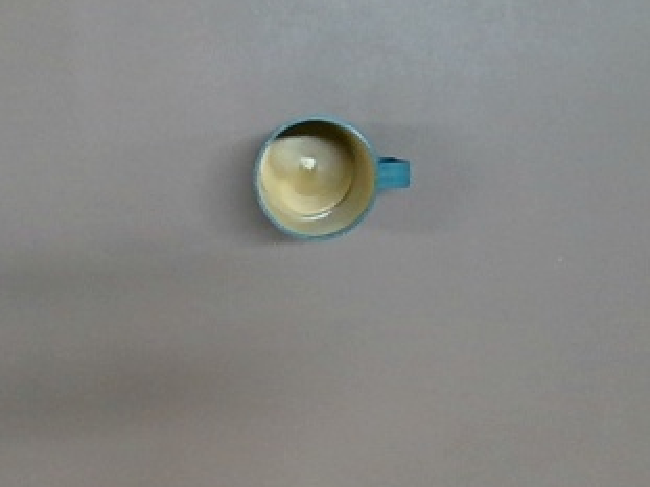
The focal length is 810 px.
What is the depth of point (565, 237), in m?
0.63
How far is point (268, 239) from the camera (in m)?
0.64
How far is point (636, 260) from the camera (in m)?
0.64
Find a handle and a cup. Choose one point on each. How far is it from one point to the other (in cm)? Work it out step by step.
Handle: at (391, 170), depth ~ 60.7 cm
Cup: at (322, 176), depth ~ 62.6 cm
Difference across the image ~ 5.0 cm
Depth difference = 62.6 - 60.7 = 1.9 cm
Total distance = sqrt(difference across the image**2 + depth difference**2) = sqrt(5.0**2 + 1.9**2) = 5.3 cm
